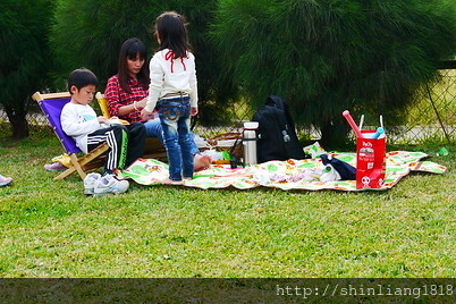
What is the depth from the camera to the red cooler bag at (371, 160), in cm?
444.9
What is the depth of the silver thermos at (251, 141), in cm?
580.1
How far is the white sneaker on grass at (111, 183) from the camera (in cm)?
470.7
